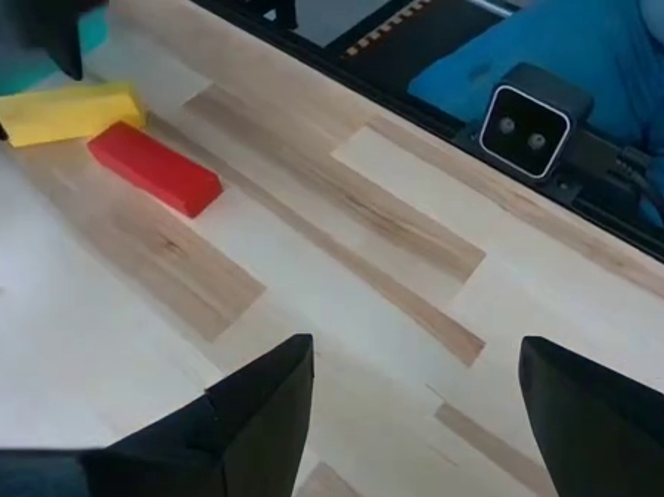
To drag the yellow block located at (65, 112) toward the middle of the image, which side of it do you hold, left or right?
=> right
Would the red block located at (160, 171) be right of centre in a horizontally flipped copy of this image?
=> yes
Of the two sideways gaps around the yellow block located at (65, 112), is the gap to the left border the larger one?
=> no
